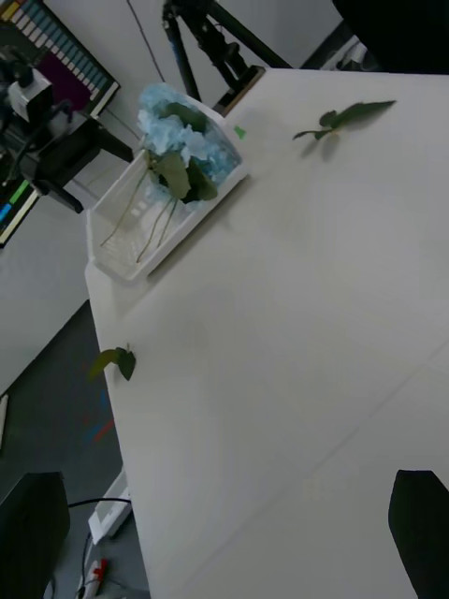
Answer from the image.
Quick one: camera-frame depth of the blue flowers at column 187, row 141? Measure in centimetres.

About 66.3 cm.

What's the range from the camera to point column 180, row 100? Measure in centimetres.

Somewhere near 71.5 cm.

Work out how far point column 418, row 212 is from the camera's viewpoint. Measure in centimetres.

That's 42.7 cm.

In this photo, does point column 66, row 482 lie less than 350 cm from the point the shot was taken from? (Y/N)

Y

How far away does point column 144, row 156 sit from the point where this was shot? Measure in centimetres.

I'd estimate 87.1 cm.

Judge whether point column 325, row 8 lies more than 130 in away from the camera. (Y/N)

N

